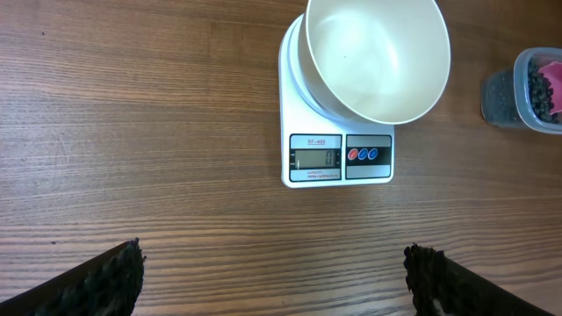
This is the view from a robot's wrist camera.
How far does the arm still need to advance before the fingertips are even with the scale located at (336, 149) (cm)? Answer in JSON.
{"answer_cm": 24.1}
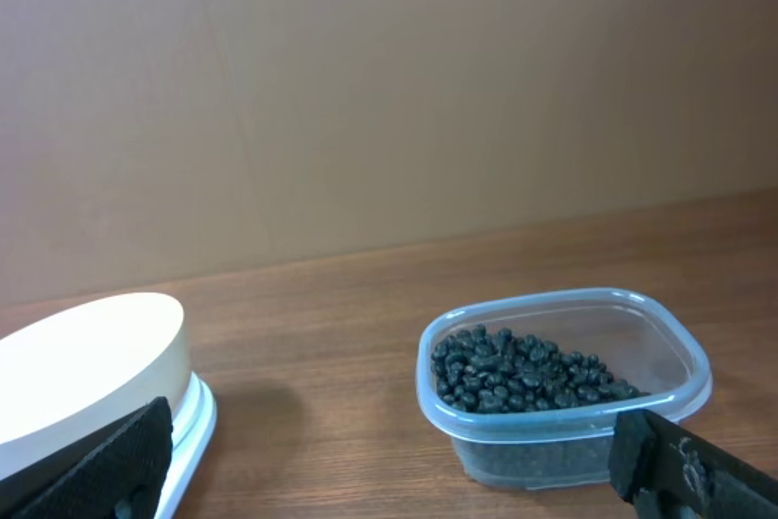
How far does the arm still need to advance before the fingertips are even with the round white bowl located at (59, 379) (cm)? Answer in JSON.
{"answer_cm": 22.5}
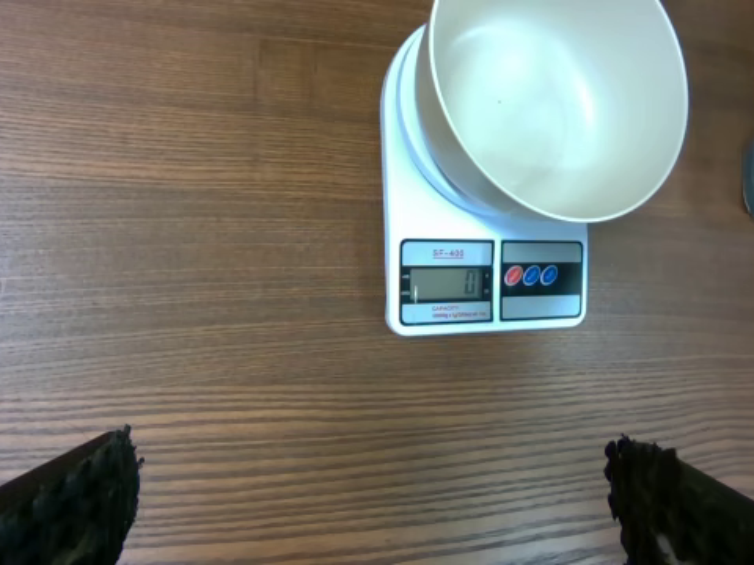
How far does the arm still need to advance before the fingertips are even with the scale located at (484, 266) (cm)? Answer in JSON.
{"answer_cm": 24.2}
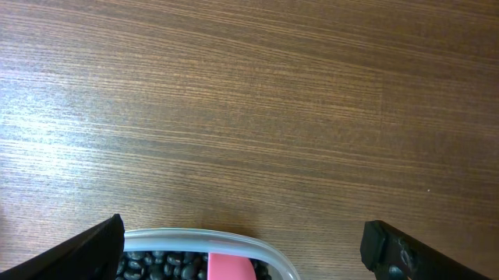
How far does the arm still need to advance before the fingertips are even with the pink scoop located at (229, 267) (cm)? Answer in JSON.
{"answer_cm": 4.8}
